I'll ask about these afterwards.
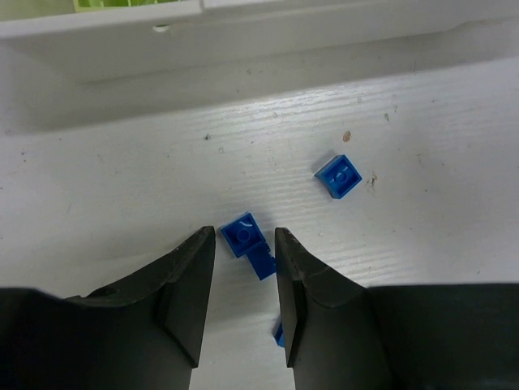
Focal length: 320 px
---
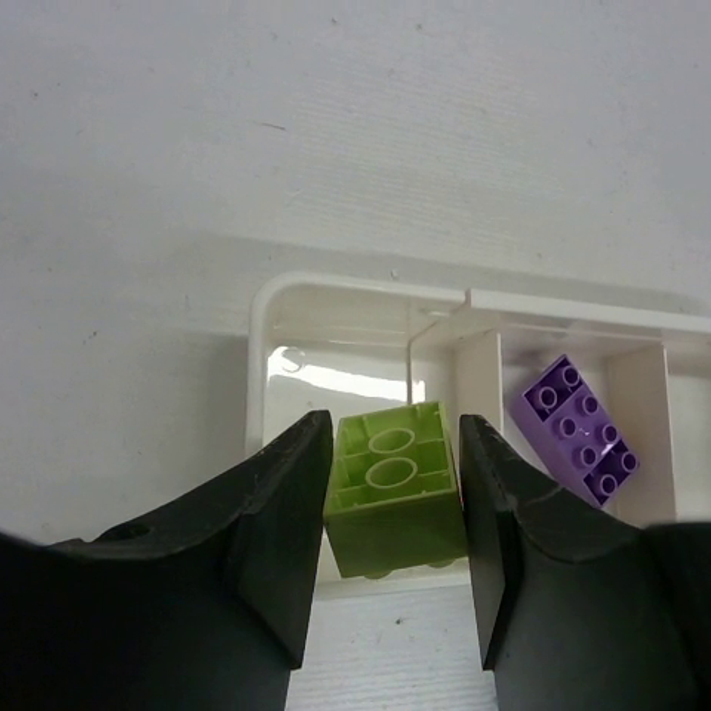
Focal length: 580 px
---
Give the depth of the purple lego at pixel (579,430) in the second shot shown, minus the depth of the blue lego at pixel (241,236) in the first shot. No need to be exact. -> 103 mm
